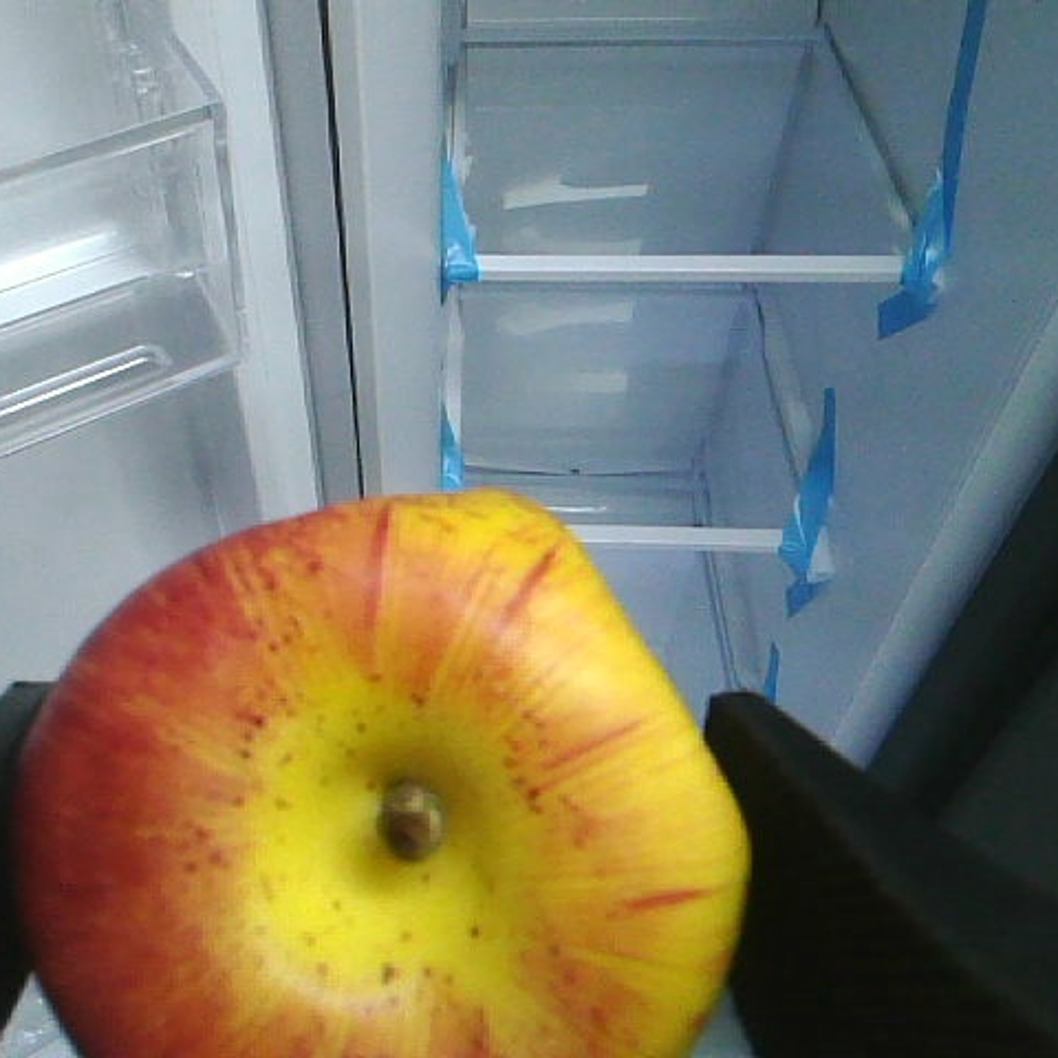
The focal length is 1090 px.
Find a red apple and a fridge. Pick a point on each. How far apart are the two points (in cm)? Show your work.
Red apple: pixel (382, 807), depth ≈ 9.5 cm
Fridge: pixel (640, 270), depth ≈ 65.3 cm
Offset across the image ≈ 21.8 cm
Depth offset = 65.3 − 9.5 = 55.8 cm
Distance = √(offset across the image² + depth offset²) = √(21.8² + 55.8²) = 59.9 cm
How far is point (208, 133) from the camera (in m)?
0.286
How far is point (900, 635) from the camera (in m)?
0.707
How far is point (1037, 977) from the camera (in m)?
0.068
